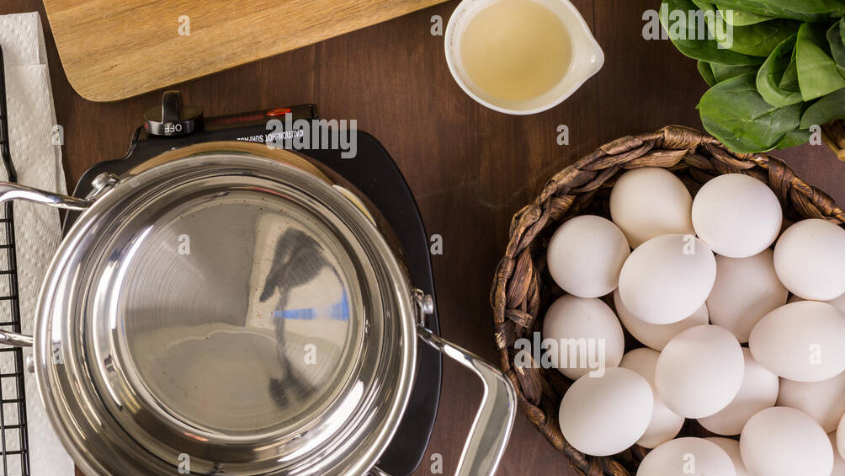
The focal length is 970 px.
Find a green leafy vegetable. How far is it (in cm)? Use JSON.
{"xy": [746, 115], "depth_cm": 52.1}
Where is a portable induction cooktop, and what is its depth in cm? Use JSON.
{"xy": [350, 167], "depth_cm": 57.5}
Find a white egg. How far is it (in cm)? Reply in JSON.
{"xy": [687, 473], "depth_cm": 53.5}
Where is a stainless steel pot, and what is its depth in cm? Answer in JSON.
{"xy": [225, 330], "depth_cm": 58.3}
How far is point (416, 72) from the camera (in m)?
0.637
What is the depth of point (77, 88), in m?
0.624
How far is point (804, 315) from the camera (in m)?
0.539
